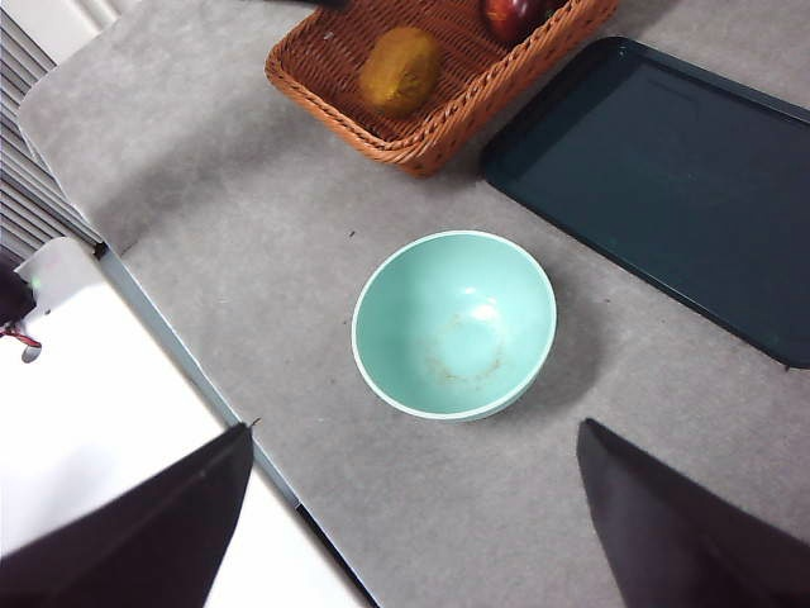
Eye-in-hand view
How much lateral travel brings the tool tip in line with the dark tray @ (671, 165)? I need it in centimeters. 17.6 cm to the right, more or less.
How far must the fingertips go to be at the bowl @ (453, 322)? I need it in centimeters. 26.4 cm.
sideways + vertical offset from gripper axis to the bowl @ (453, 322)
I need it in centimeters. It's 2.6 cm to the right and 8.0 cm down in the gripper's frame.
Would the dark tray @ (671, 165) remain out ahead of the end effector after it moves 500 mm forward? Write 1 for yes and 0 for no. 0
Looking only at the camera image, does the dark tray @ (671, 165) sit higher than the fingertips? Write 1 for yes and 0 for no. 1.
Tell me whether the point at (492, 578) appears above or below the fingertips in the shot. In the shot, the point at (492, 578) is below the fingertips.
